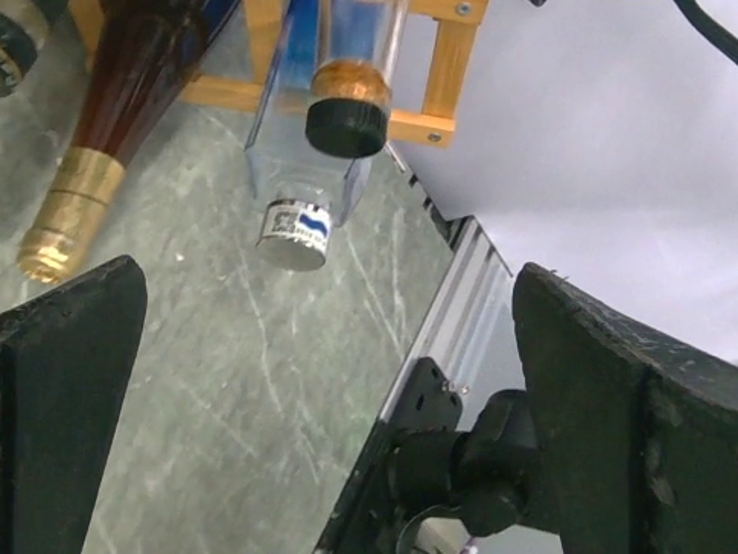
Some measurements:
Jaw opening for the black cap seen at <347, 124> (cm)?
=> The black cap seen at <347, 124>: about 2.7 centimeters.
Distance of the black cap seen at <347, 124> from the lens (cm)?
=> It's roughly 21.5 centimeters from the lens.
